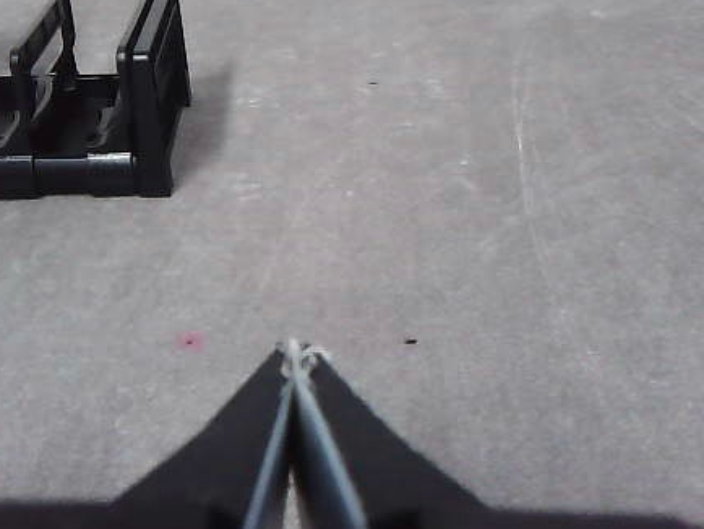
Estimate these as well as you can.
The range from the camera to point 328,85 is 0.484 meters.
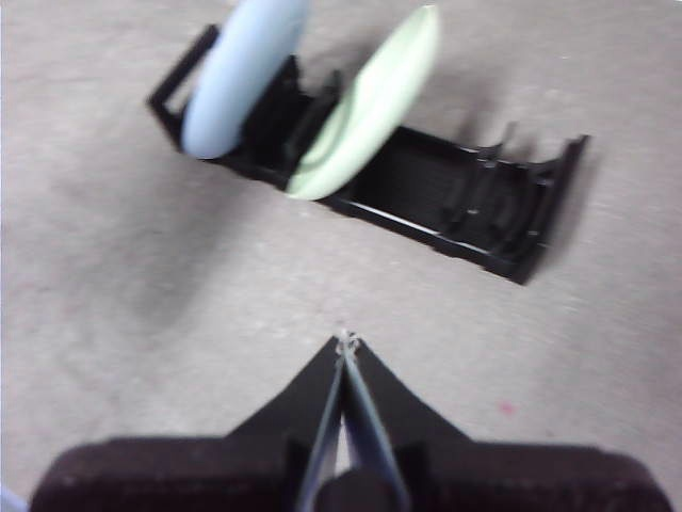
The range from the camera to the rack at pixel 469,204 is 0.445 meters.
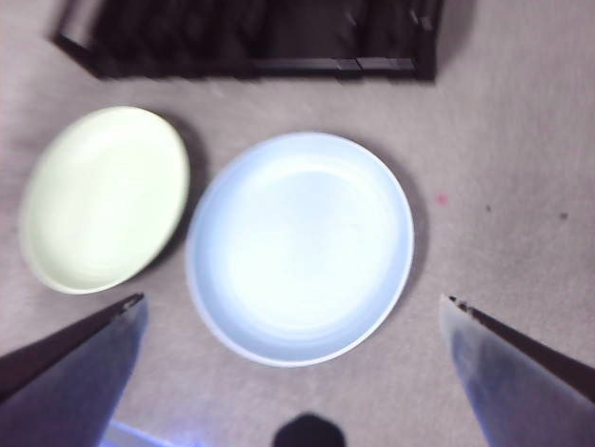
The range from the camera to the plate rack at pixel 253,34 is 0.449 meters.
